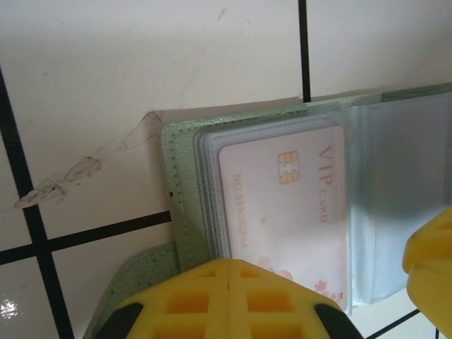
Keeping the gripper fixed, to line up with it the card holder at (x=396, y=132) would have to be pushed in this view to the left.
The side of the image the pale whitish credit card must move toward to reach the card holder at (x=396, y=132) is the right.
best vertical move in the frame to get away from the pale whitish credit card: down
